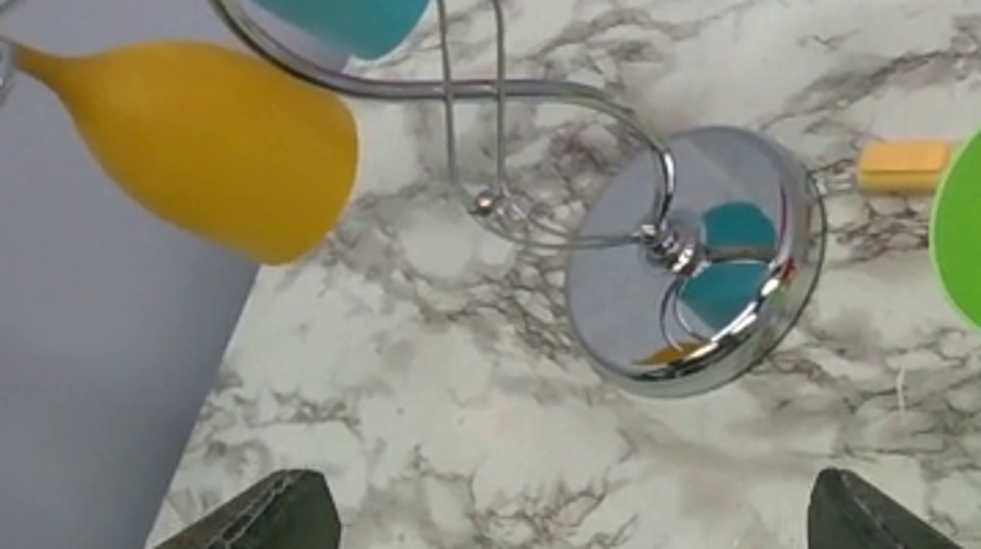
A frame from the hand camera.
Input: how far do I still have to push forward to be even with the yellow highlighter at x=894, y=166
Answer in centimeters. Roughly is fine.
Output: About 30 cm
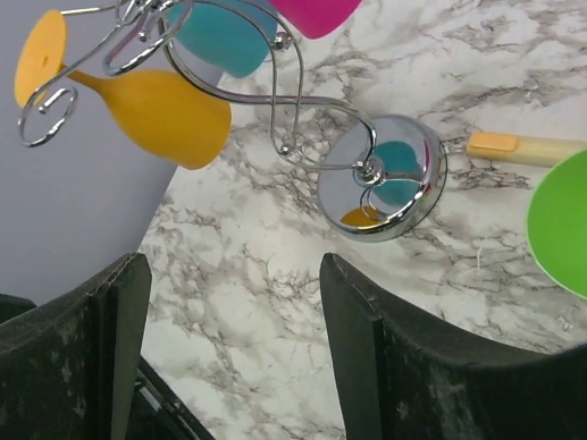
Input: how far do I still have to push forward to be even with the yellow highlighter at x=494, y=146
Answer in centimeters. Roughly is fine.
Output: About 22 cm
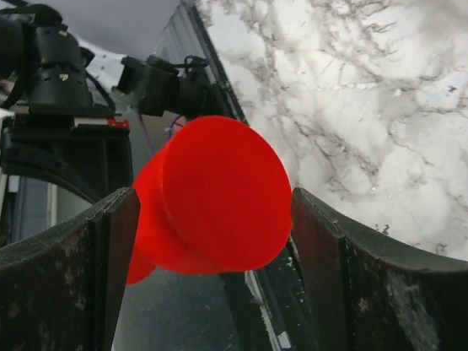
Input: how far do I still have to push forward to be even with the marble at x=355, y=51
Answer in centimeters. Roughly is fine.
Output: About 24 cm
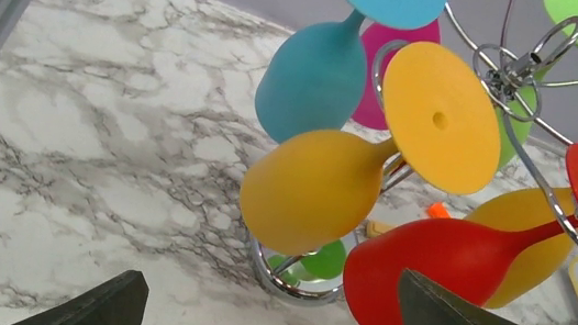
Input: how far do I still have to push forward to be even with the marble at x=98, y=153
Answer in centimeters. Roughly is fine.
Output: About 29 cm
